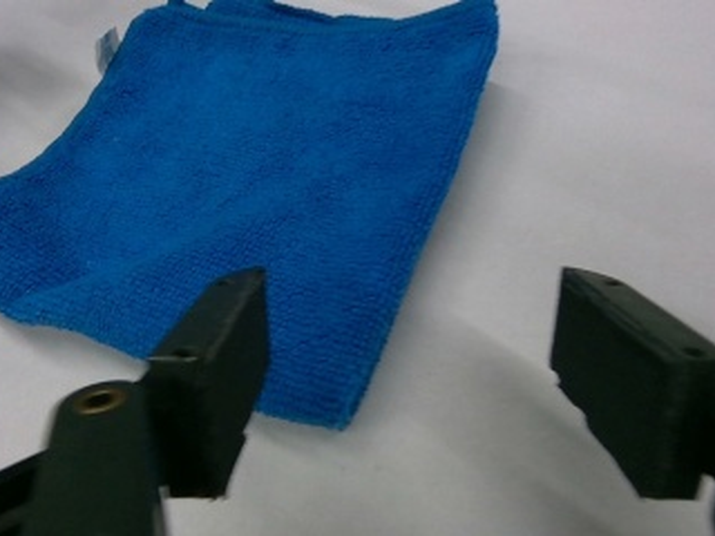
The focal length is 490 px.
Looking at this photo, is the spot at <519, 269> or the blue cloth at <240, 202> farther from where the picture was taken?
blue cloth at <240, 202>

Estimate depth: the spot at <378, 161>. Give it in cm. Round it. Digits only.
16

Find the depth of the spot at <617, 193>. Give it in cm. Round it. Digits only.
15

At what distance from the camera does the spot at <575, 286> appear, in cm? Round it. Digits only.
9

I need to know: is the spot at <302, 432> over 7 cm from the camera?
yep

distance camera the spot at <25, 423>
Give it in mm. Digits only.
151

